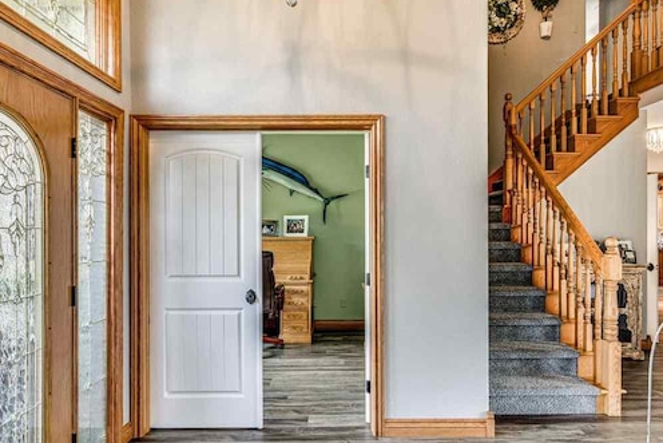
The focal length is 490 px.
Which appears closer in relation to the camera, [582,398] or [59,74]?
[59,74]

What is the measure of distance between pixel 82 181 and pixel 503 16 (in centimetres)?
614

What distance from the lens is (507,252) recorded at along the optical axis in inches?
191

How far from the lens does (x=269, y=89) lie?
3320 mm

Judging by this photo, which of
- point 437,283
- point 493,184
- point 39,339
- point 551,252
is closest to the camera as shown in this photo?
point 39,339

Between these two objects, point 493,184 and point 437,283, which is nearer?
point 437,283

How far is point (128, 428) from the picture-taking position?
10.6 feet

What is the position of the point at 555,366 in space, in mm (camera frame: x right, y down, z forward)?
(1784, 1150, 3784)

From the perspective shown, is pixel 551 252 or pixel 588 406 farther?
pixel 551 252

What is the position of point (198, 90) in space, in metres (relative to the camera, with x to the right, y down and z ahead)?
(-0.87, -0.86, 3.35)

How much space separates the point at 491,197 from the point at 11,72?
185 inches

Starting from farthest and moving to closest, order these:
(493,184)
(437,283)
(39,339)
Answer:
(493,184), (437,283), (39,339)

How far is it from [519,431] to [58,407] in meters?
2.77

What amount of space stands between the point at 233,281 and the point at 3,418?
152 centimetres

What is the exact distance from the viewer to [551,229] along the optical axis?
431cm

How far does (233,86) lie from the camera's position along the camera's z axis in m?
3.34

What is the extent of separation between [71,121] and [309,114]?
1371mm

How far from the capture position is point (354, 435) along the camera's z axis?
323cm

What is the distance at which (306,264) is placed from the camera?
21.3 ft

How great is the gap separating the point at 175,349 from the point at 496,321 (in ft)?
8.30

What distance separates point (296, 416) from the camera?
11.8 feet

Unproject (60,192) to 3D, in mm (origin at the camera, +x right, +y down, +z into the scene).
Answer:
(-1367, -145, 2587)

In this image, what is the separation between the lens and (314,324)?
6.90 meters
